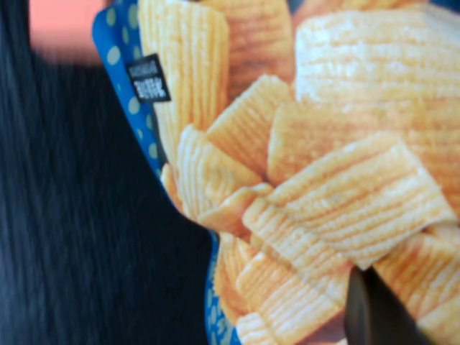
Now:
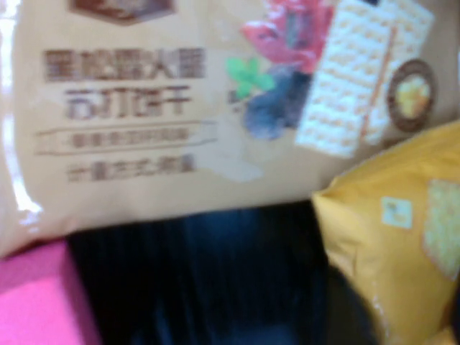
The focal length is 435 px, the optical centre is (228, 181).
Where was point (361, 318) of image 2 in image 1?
on the gripper
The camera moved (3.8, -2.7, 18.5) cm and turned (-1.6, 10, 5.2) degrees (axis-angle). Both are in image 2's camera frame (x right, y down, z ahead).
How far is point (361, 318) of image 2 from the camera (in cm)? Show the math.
Same point in image 1: it moves with the camera, so can't triangulate
Depth by eye ≈ 9.2 cm
